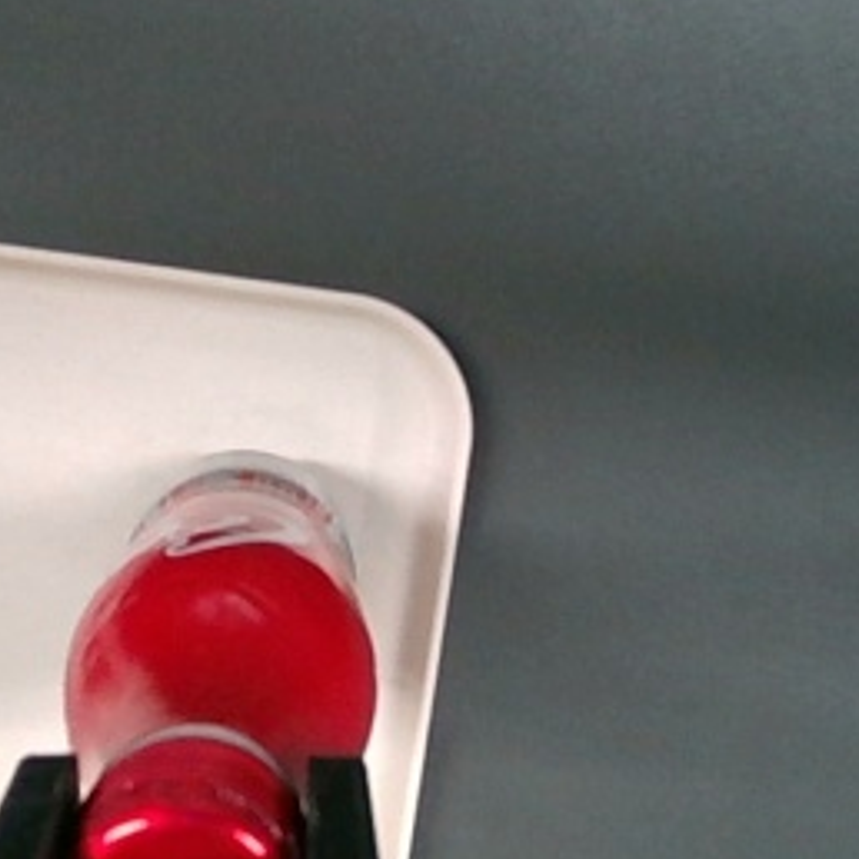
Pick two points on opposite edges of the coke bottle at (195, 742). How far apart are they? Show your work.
Real span ≈ 4.1 cm
Endpoints: (75, 744), (365, 740)
Apparent span = √((365 - 75)² + (744 - 740)²) = 290 px
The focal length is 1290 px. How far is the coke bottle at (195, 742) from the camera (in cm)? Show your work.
Distance = focal length · real span / apparent span = 1290 · 4.1 / 290 = 18.2 cm
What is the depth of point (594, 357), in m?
0.34
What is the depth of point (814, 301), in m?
0.34
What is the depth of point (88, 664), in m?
0.19
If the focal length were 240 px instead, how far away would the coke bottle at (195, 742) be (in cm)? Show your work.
Distance = focal length · real span / apparent span = 240 · 4.1 / 290 = 3.4 cm
